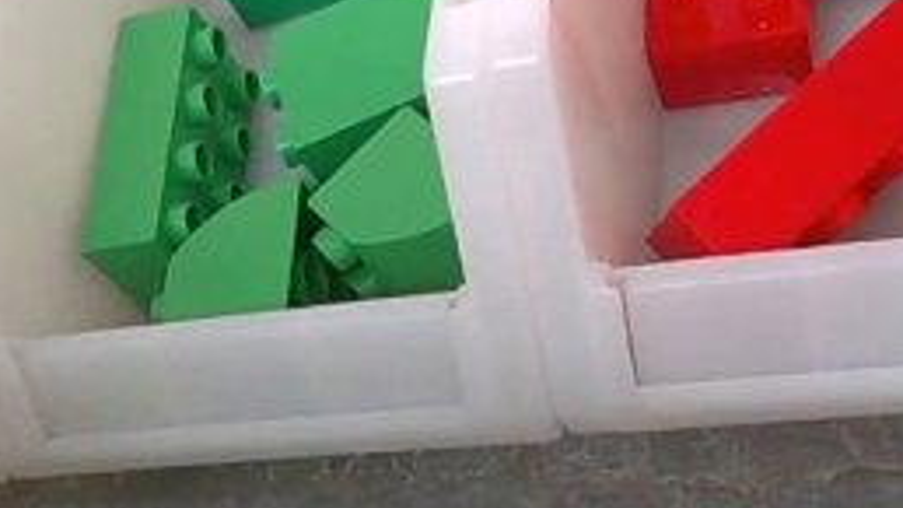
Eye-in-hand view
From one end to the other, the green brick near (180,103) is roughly 0.068 m.
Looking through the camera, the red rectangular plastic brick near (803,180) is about 0.234 m away.
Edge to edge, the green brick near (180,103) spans 0.033 m.
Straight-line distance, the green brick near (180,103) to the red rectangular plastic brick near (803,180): 0.139 m.
